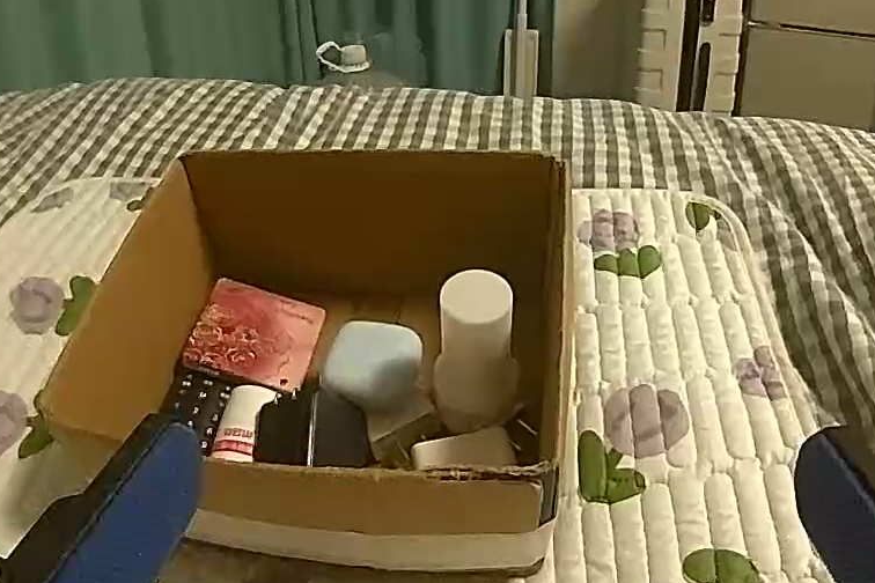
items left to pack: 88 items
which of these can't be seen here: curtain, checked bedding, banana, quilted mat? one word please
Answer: banana
Estimate the true distance between the pale blue case at pixel column 370, row 362 and the upright white bottle at pixel column 473, row 344. Answer in a sentence.
Answer: The real-world distance between the pale blue case at pixel column 370, row 362 and the upright white bottle at pixel column 473, row 344 is approximately 6.5 cm.
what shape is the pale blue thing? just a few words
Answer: a rounded square
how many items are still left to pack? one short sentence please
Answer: there are 88 items left to pack.
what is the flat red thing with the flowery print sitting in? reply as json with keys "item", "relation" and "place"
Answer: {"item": "flat red thing with flowery print", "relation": "in", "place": "open cardboard box"}
How much jaw opening does the upright white bottle at pixel column 473, row 344 require? Answer in a sentence.
Answer: Measured across, the upright white bottle at pixel column 473, row 344 comes to 3.4 cm.
